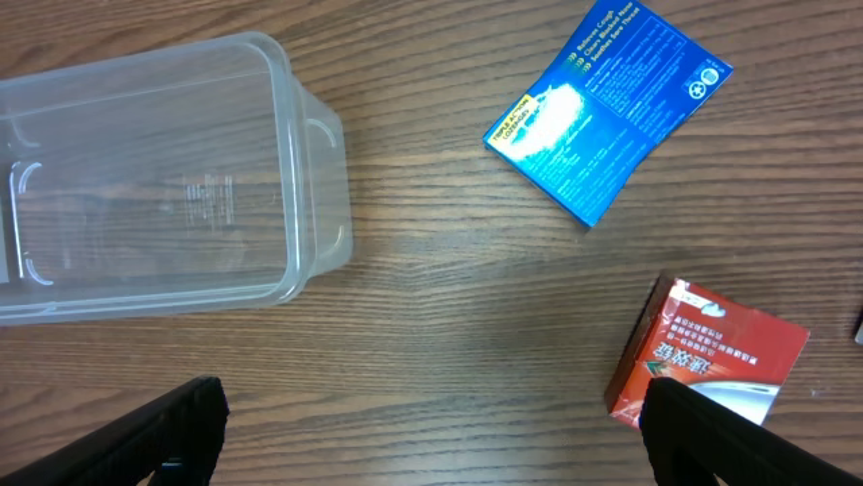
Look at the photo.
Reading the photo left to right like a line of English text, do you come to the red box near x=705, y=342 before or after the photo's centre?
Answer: after
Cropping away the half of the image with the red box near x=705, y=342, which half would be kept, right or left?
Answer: left
